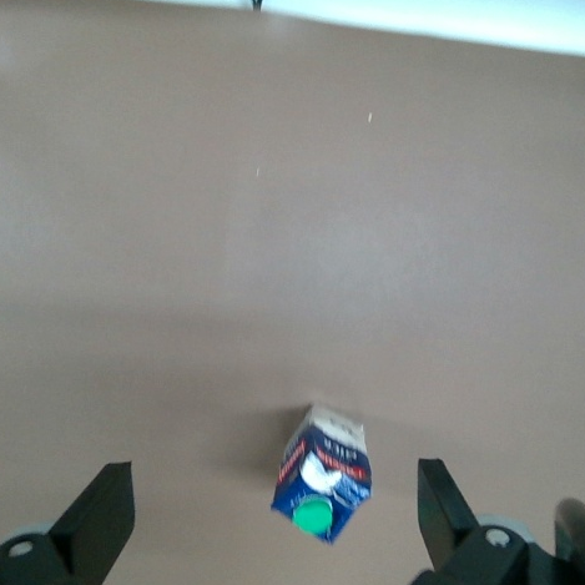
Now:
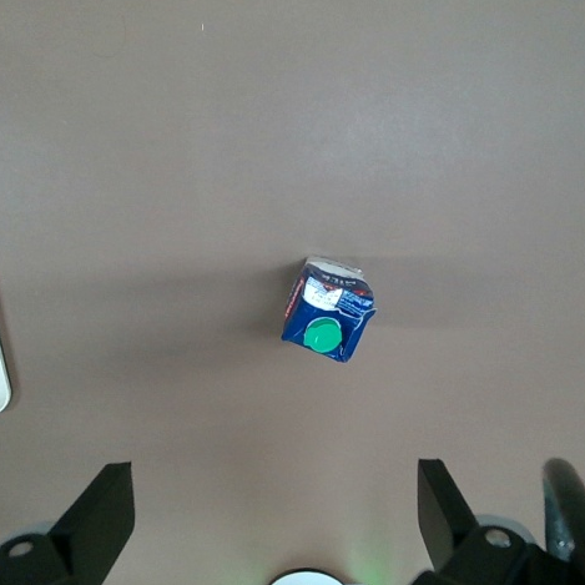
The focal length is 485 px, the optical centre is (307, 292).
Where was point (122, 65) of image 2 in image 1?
[173, 190]
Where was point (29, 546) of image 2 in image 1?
on the gripper
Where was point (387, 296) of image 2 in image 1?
[384, 456]
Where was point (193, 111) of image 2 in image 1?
[231, 244]
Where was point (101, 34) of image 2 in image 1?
[161, 159]
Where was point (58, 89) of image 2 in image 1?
[105, 197]
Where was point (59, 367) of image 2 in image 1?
[25, 471]
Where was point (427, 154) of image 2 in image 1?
[444, 326]
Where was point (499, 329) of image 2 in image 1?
[489, 509]
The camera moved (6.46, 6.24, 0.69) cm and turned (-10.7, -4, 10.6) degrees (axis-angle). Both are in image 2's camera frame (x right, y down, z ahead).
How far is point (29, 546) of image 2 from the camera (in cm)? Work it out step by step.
In image 1: it moves with the camera, so can't triangulate
Depth by eye ≈ 10.3 cm
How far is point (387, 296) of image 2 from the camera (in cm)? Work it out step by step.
In image 1: (384, 456)
Lens distortion: small
Without the rotation = (384, 456) rotated by (10.7, 4, -10.6) degrees = (435, 343)
Disparity in x = 435 - 387 = 48 px
Pixels from centre = 435 - 307 = 128 px
Depth = (focal length * move right - pixels from centre * move ahead) / disparity = (485 * 6.46 - 128 * 0.69) / 48 = (3133.1 - 88.32) / 48 = 3044.78 / 48 = 63.4 cm
